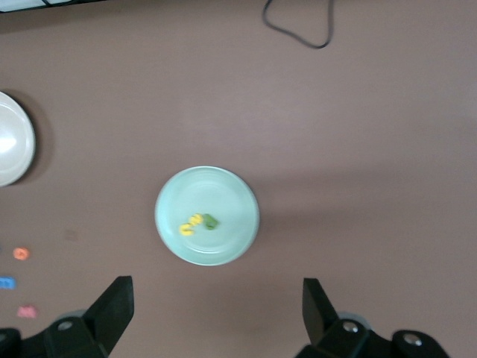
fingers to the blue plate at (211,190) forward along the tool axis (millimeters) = 415
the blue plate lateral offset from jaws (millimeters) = left: 43
